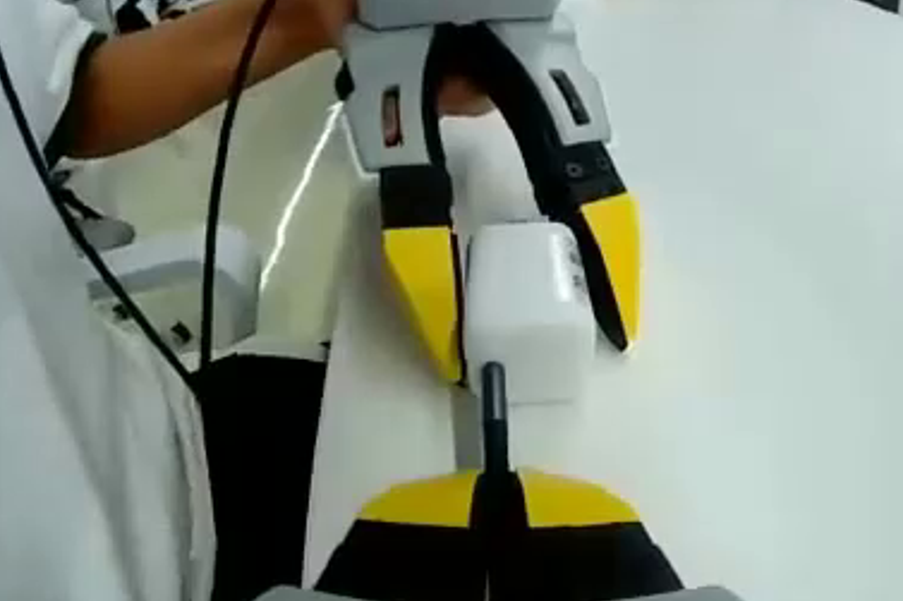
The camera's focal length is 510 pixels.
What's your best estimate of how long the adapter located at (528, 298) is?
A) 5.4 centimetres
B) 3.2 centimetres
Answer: A
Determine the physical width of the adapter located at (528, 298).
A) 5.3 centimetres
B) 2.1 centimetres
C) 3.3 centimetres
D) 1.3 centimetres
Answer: C
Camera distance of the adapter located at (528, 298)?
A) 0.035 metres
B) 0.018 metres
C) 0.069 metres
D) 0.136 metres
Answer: D
